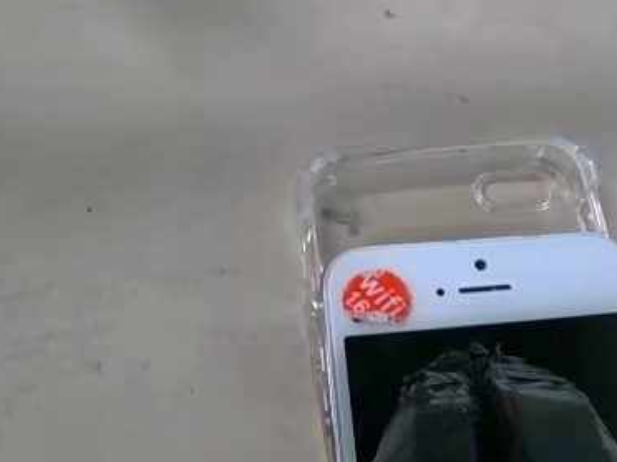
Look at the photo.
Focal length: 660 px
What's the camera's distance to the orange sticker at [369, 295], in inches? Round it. 4in
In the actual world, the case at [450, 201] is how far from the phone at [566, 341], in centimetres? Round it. 4cm
